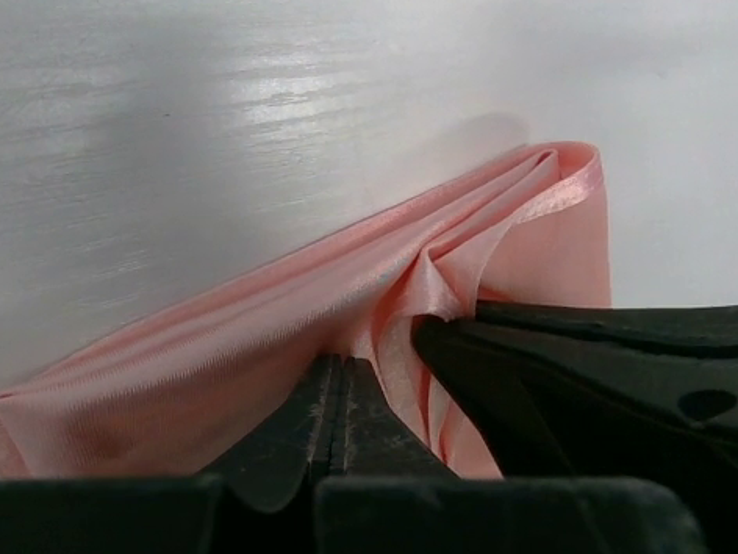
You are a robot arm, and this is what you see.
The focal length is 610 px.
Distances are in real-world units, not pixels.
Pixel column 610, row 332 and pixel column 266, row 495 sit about 8.7 cm from each other.
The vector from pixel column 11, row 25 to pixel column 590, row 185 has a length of 14.3 cm.
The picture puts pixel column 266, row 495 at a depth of 6.7 cm.
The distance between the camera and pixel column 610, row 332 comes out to 12.7 cm.
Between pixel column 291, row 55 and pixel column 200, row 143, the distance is 2.9 cm.
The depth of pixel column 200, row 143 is 12.4 cm.
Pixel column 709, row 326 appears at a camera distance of 11.8 cm.
